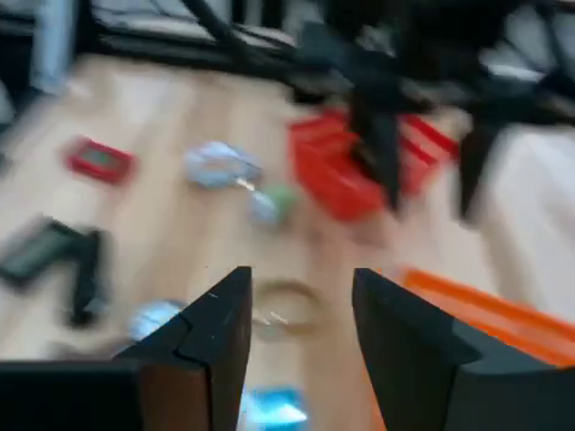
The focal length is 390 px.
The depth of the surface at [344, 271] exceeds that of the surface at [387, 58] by 11.5 centimetres.
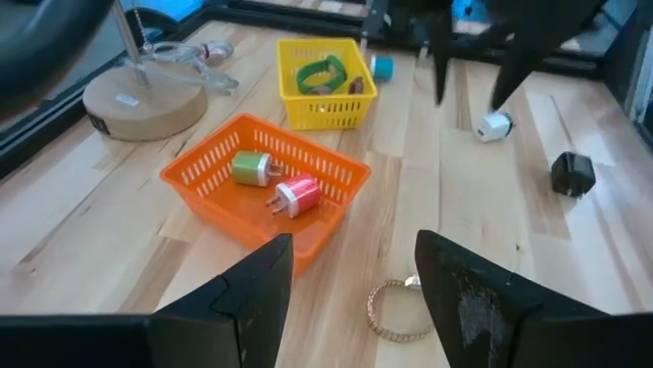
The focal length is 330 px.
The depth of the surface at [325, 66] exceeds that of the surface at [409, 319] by 20.3 centimetres.
